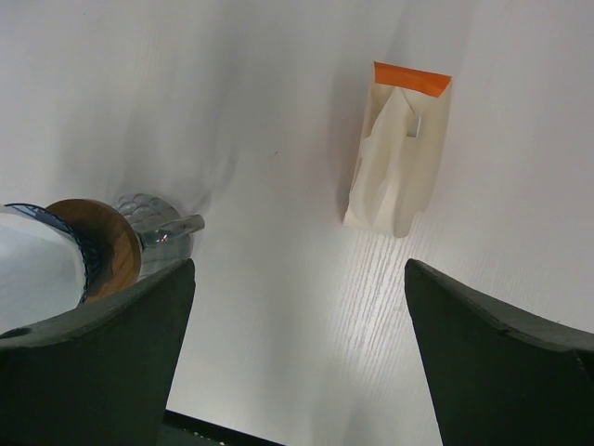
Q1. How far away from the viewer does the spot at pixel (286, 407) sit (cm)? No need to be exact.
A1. 41cm

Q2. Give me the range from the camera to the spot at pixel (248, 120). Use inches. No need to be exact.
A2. 15in

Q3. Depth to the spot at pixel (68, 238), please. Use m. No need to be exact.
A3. 0.23m

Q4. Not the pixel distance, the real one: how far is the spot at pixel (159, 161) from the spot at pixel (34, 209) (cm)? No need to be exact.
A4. 17cm

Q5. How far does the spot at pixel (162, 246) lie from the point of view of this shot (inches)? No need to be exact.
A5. 13in

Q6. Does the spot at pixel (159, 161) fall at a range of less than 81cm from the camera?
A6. yes

